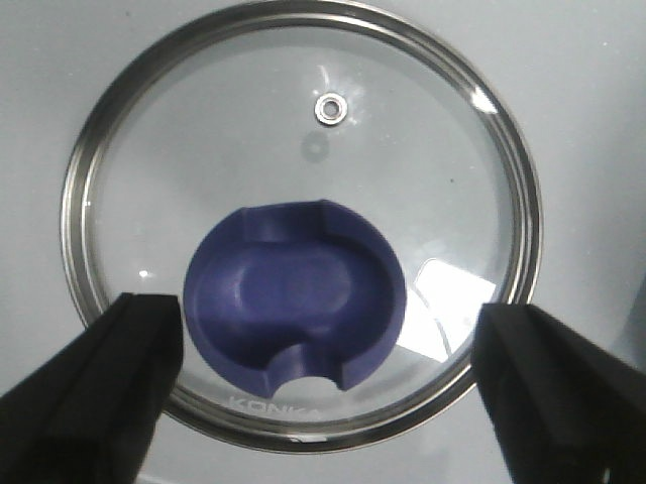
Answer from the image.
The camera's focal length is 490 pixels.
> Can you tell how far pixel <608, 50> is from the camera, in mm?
177mm
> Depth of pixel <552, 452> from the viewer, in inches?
2.8in
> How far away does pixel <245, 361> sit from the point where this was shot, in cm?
14.0cm
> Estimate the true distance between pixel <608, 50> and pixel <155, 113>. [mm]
163mm
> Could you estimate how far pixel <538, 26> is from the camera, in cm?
17.5cm
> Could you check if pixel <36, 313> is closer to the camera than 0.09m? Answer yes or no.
No
